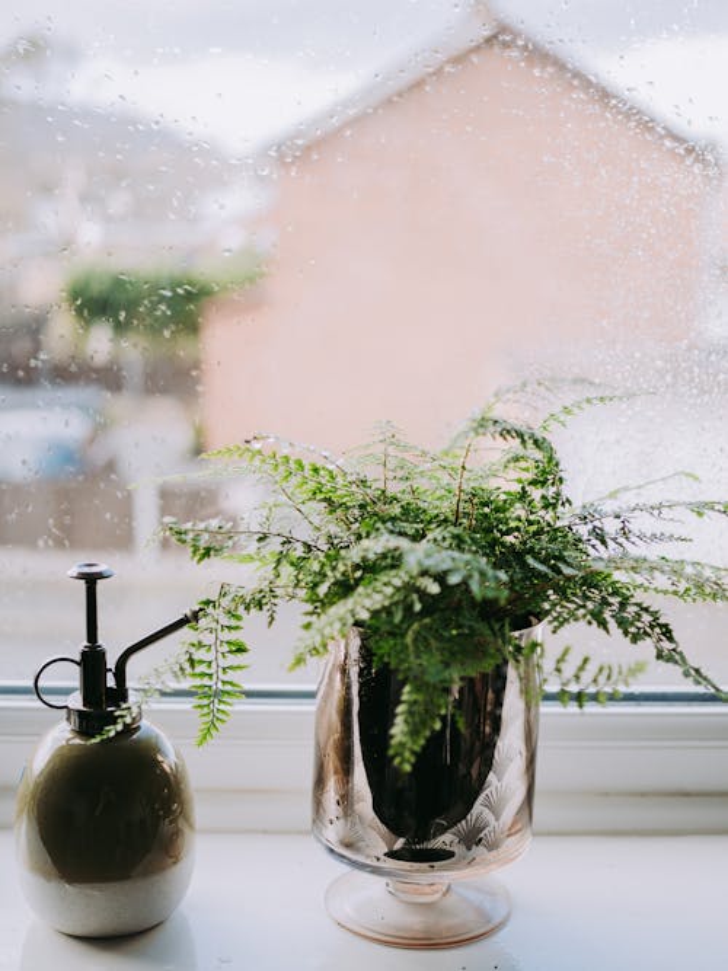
Input: Report the depth value at point x=476, y=746. Give it in centimetres. Digits only.
Output: 82.1
Input: Report the depth value at the footed glass vase at x=424, y=802. Give it in centimetres. Digits only.
Output: 82.0
Input: Report the depth value at the black pump nozzle at x=93, y=661. Give it in centimetres. Digits only.
Output: 84.2
Input: Report the depth value at the green ceramic bottle at x=104, y=802. Give it in centimetres. Digits only.
Output: 82.9
Input: Report the depth value at point x=382, y=337. Give it in centimetres. Digits only.
Output: 102.8
Input: Report the depth value at point x=51, y=125. Give it in centimetres. Digits only.
Output: 100.6
